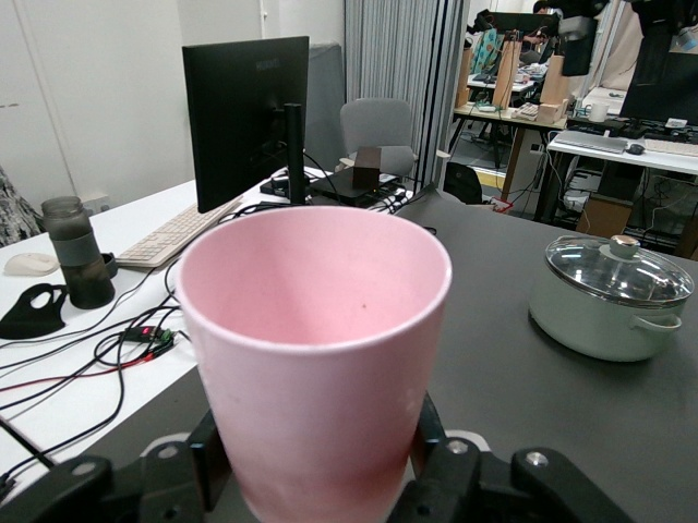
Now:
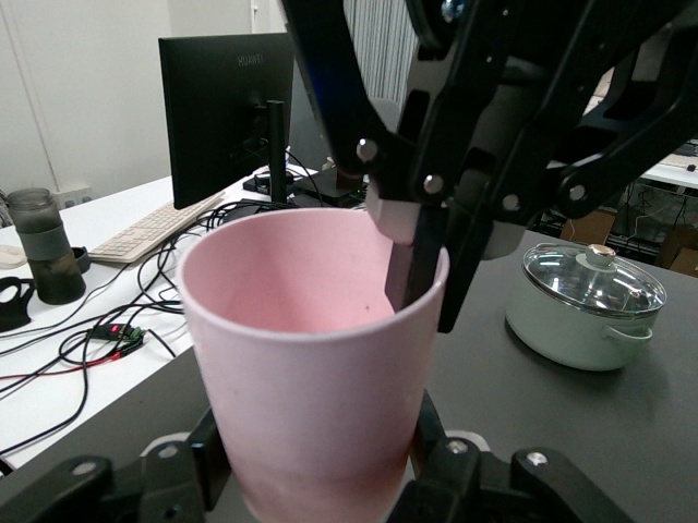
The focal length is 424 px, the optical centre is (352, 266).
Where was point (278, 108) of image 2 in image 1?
[296, 111]
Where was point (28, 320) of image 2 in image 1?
[63, 325]
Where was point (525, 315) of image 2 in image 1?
[549, 307]
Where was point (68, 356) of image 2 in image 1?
[103, 358]
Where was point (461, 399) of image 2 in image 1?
[489, 392]
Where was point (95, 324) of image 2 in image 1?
[127, 326]
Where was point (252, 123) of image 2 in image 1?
[270, 127]
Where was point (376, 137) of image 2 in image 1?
moved
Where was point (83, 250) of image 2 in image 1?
[110, 255]
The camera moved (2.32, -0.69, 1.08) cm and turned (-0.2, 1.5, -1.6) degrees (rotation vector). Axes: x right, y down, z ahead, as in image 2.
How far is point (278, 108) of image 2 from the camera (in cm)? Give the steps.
Match in image 1: (296, 111)
Lens distortion: small
Without the rotation = (296, 111) rotated by (0.2, -1.5, 1.6) degrees = (289, 107)
Disparity in x = 289 - 278 = 11 px
Pixels from centre = 289 - 352 = -63 px
Depth = (focal length * move right - pixels from centre * move ahead) / disparity = (424 * 2.32 - (-63) * 1.08) / 11 = (983.68 - (-68.04)) / 11 = 1051.72 / 11 = 95.6 cm
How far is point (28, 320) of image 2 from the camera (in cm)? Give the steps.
Match in image 1: (63, 325)
Lens distortion: small
Without the rotation = (63, 325) rotated by (0.2, -1.5, 1.6) degrees = (45, 316)
Disparity in x = 45 - 28 = 17 px
Pixels from centre = 45 - 352 = -307 px
Depth = (focal length * move right - pixels from centre * move ahead) / disparity = (424 * 2.32 - (-307) * 1.08) / 17 = (983.68 - (-331.56)) / 17 = 1315.24 / 17 = 77.4 cm
